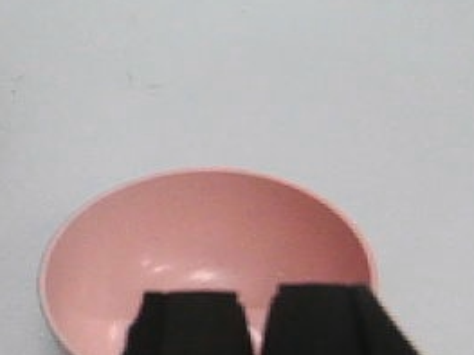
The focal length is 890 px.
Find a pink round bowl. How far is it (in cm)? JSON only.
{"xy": [235, 231], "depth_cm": 41.6}
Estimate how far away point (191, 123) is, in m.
0.557
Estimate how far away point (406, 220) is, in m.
0.480
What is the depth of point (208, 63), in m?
0.624
